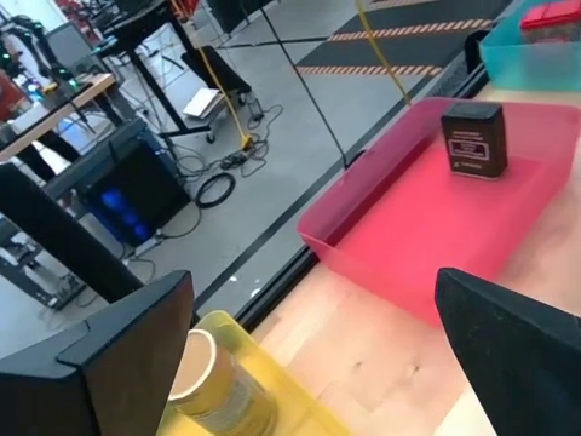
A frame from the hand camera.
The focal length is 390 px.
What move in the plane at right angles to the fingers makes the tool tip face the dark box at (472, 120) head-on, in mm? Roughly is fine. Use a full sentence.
In the plane normal to the approach direction, the tool must move to align with the dark box at (472, 120) by 198 millimetres right and 16 millimetres up.
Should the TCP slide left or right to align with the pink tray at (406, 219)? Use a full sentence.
The pink tray at (406, 219) is positioned to the gripper's right.
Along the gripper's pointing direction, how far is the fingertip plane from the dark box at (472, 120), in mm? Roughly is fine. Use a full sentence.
The approach depth from the fingertips to the dark box at (472, 120) is about 325 millimetres.
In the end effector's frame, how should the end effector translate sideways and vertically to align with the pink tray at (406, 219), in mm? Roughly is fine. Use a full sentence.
The sideways and vertical offset from the gripper's axis to the pink tray at (406, 219) is 144 millimetres right and 98 millimetres down.
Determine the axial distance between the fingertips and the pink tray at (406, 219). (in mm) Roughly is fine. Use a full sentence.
Counting only the direction the gripper points, the pink tray at (406, 219) is ahead of the jaw tips by 335 millimetres.
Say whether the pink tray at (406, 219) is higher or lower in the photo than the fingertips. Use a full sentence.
The pink tray at (406, 219) is higher in the photo.
